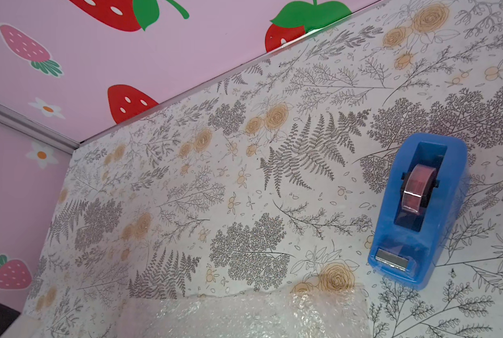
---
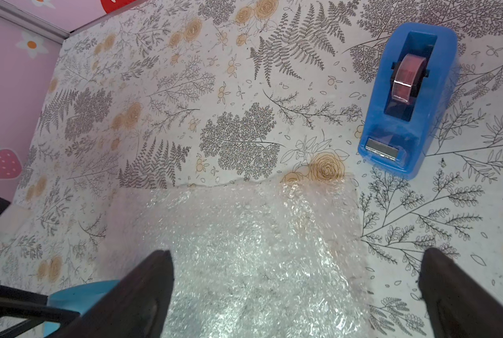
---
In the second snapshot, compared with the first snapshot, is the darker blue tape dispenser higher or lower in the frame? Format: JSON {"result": "higher"}
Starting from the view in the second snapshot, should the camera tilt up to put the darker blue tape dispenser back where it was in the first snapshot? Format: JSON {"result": "yes"}
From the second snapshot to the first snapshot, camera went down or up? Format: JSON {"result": "up"}
